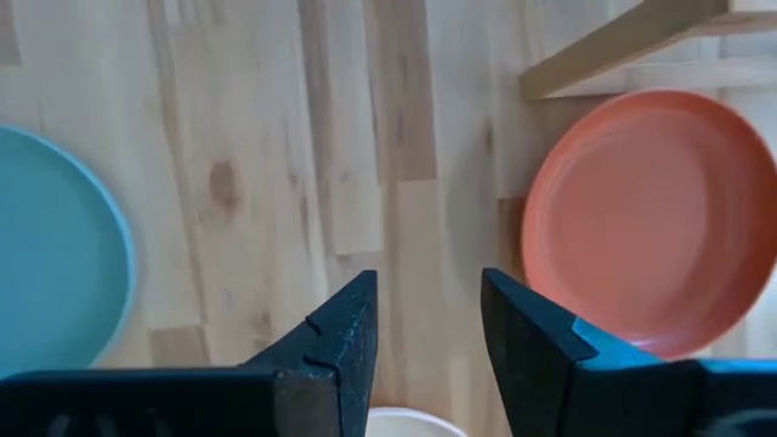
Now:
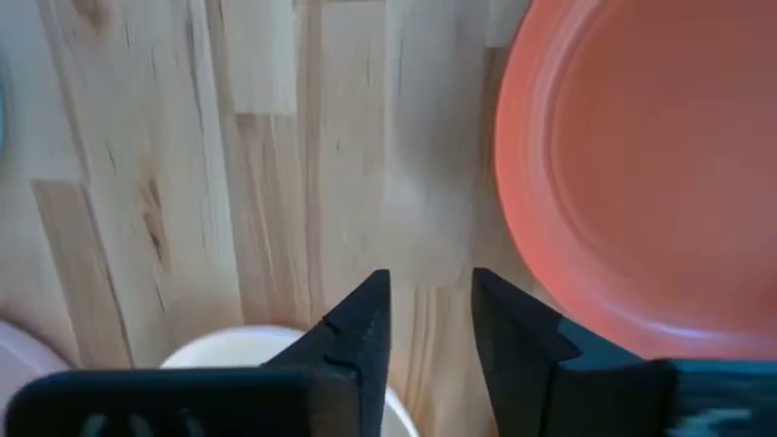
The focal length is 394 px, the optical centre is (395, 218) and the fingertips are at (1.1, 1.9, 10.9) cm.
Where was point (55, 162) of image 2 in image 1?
[175, 311]
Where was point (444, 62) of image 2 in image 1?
[475, 209]
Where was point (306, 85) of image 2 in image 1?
[389, 232]
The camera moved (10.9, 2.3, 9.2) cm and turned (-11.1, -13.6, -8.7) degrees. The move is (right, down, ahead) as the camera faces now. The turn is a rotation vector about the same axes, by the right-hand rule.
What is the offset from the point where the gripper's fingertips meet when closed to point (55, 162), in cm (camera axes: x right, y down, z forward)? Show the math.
In image 1: (175, 311)
Lens distortion: small
Corrected for the turn = (175, 311) rotated by (11.1, 13.6, 8.7) degrees = (283, 204)
Parallax in x = 283 - 55 = 228 px
Pixels from centre = 283 - 395 = -112 px
Depth = (focal length * move right - pixels from centre * move ahead) / parallax = (394 * 10.9 - (-112) * 9.2) / 228 = (4294.6 - (-1030.4)) / 228 = 5325 / 228 = 23.4 cm
Right of the camera ~ -20.5 cm
Down from the camera ~ -3.4 cm
From the fingertips = (right, down, depth) - fingertips = (-20.5, -3.4, 23.4) - (1.1, 1.9, 10.9) = (-21.6, -5.3, 12.5) cm
Between the fingers? no
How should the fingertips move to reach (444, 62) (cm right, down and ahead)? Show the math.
In image 1: (475, 209)
Lens distortion: small
Corrected for the turn = (475, 209) rotated by (11.1, 13.6, 8.7) degrees = (589, 149)
Parallax in x = 589 - 444 = 145 px
Pixels from centre = 589 - 395 = 194 px
Depth = (focal length * move right - pixels from centre * move ahead) / parallax = (394 * 10.9 - 194 * 9.2) / 145 = (4294.6 - 1784.8) / 145 = 2509.8 / 145 = 17.3 cm
Right of the camera = (x - centre x) * depth / focal length = (444 - 395) * 17.3 / 394 = 2.2 cm
Down from the camera = (y - centre y) * depth / focal length = (62 - 218) * 17.3 / 394 = -6.8 cm
From the fingertips = (right, down, depth) - fingertips = (2.2, -6.8, 17.3) - (1.1, 1.9, 10.9) = (1.1, -8.7, 6.4) cm
Between the fingers? no
